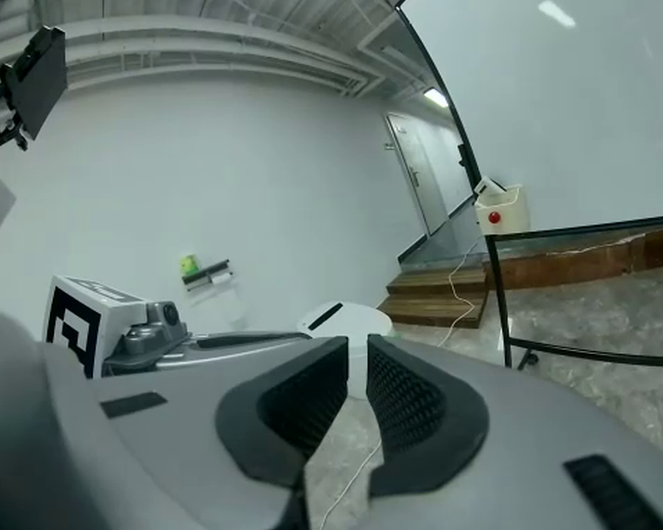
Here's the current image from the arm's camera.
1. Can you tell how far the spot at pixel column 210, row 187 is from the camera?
1.24 metres
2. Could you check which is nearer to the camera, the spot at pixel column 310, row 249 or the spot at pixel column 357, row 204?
the spot at pixel column 310, row 249
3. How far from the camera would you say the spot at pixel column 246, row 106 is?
1.37 metres
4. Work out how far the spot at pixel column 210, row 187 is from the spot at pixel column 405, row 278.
1.93 metres
